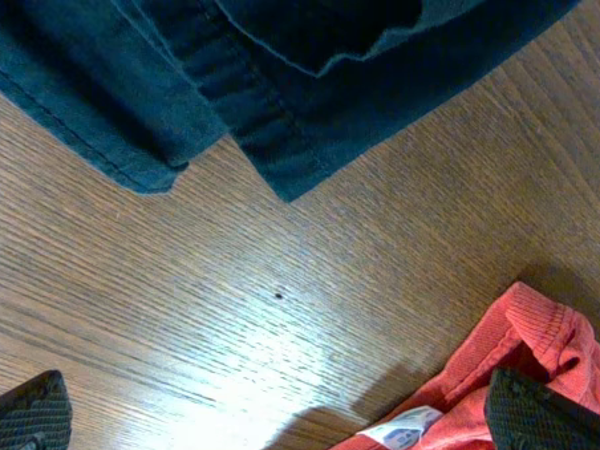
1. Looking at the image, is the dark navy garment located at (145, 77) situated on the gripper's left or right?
left
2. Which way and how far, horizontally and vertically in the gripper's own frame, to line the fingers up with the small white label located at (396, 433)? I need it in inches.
right 2.2 inches / down 3.9 inches
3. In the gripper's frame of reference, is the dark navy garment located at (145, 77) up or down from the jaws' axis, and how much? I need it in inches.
up 2.5 inches
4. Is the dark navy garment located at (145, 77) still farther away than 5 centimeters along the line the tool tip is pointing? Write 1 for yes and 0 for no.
0
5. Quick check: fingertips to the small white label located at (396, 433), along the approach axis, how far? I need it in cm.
7.2 centimeters
